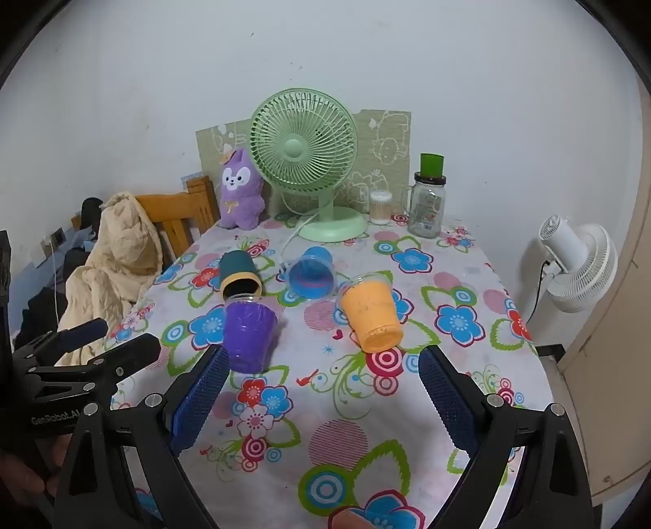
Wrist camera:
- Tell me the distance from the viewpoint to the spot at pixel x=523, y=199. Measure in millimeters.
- around 548 millimeters
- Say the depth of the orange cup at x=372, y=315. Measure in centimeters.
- around 28.2 centimeters
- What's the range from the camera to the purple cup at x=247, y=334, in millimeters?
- around 271 millimeters
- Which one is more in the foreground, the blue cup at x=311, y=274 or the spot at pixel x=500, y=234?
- the blue cup at x=311, y=274
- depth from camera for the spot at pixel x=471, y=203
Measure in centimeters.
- around 59.8 centimeters
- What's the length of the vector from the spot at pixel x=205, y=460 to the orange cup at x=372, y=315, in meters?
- around 0.253 meters
